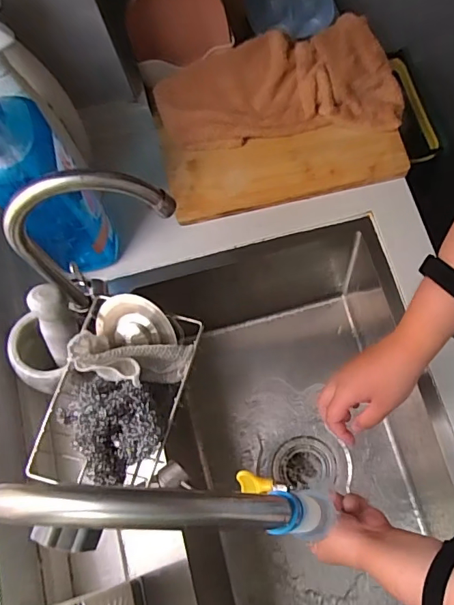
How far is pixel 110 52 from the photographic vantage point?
2.542 feet

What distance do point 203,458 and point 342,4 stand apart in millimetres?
944

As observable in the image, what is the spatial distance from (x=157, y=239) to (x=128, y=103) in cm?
22.6

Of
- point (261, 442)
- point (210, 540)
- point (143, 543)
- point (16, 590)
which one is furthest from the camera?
point (261, 442)

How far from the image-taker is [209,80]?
800mm

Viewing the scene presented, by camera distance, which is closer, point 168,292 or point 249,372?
point 168,292

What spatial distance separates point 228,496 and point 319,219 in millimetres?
563

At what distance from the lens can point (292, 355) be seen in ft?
2.765

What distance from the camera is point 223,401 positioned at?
817mm

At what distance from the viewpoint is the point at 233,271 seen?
28.64 inches

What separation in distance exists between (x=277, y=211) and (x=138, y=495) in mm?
564

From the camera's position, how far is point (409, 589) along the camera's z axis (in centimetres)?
35.7

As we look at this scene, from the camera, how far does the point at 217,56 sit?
81.2 cm

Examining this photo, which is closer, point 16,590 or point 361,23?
point 16,590

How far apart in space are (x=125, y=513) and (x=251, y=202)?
571 mm

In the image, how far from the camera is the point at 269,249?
0.719 metres

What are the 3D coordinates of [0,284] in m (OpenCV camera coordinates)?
(-0.311, -0.009, 0.744)

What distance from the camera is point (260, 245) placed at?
72.2 centimetres

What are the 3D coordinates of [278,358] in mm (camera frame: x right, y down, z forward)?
(103, 112, 834)

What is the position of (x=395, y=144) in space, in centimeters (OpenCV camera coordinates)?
(27.3, -23.7, 74.0)

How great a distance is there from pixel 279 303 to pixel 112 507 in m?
0.646

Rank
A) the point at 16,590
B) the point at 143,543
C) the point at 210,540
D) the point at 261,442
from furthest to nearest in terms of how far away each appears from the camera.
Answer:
the point at 261,442 > the point at 210,540 > the point at 143,543 > the point at 16,590

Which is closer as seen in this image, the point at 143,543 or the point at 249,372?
the point at 143,543
